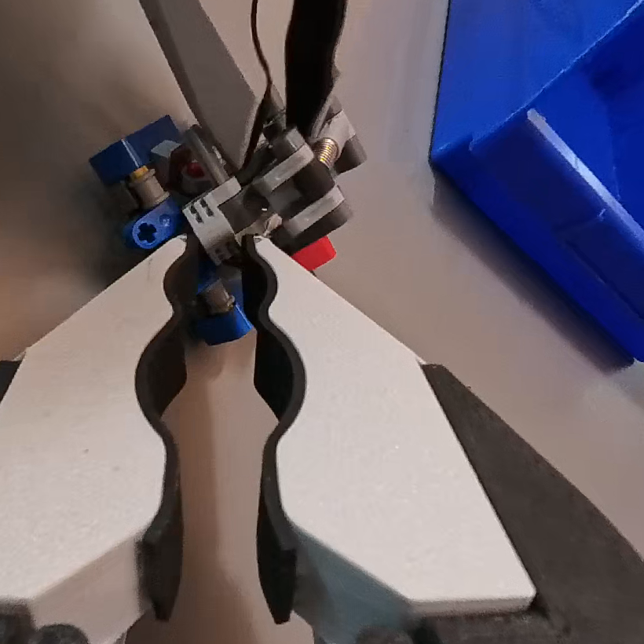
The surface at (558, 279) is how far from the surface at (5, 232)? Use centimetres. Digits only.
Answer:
28.1
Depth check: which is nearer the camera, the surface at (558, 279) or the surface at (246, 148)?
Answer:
surface at (246, 148)
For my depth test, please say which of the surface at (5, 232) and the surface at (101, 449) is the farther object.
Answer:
surface at (5, 232)
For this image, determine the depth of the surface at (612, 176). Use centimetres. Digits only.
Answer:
48.6
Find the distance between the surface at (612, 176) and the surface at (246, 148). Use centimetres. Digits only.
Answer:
40.8
